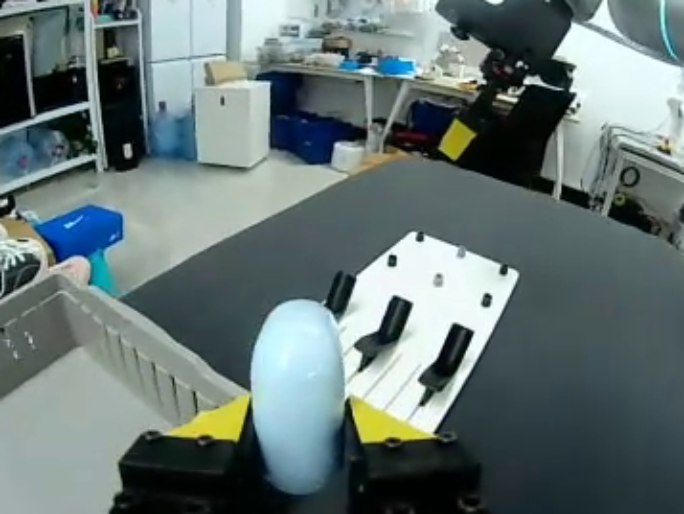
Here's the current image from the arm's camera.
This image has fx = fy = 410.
* **point-to-point distance point [483, 104]–the case located at [297, 386] (metres):** 0.32
* **distance camera to point [483, 104] (metres):** 0.33
* **the case located at [297, 386] depth estimate (metres):** 0.09
* **estimated depth of point [10, 175] (metres):** 2.20
* **closer one (point [550, 100], point [453, 91]):** point [550, 100]
* **3D dist point [642, 185] to point [453, 91] (metres):** 1.57
